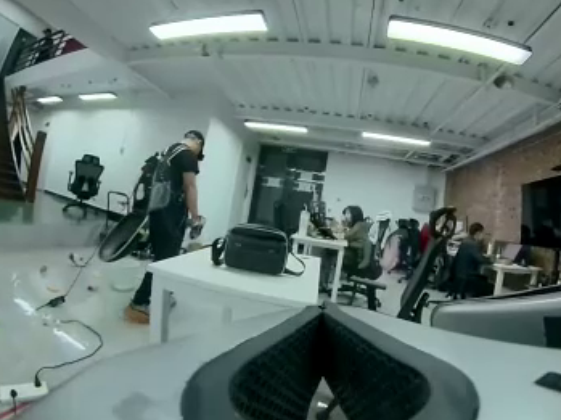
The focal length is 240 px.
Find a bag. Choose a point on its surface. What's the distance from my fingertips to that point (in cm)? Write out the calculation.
Where the fingertips would meet: pixel (334, 301), depth ≈ 11.0 cm
Bag: pixel (254, 250), depth ≈ 91.3 cm
Ahead = object depth - fingertip depth = 91.3 - 11.0 = 80.3 cm
Right of the fingertips ≈ -25.1 cm
Down from the fingertips ≈ 18.0 cm
Total distance = √(ahead² + right² + down²) = √(80.3² + (-25.1)² + 18.0²) = 86.0 cm
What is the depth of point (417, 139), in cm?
400.9
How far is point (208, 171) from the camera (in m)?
3.995
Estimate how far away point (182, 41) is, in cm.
254.3
